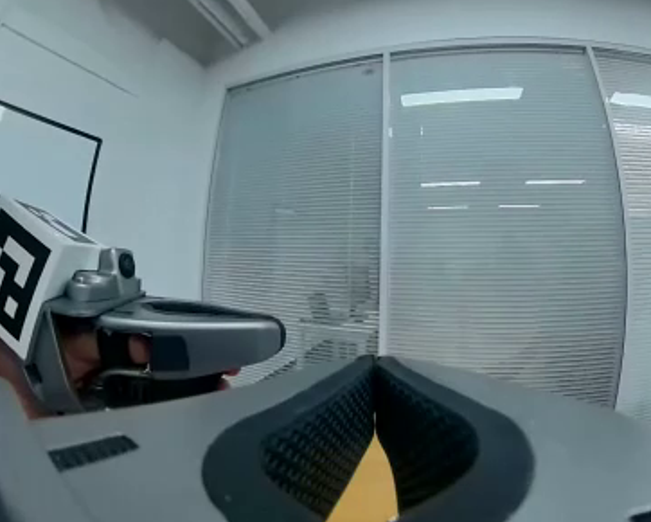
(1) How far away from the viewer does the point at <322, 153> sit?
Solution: 140 cm.
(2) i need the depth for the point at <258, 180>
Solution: 156 cm.
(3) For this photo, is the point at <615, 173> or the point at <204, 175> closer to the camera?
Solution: The point at <615, 173>.
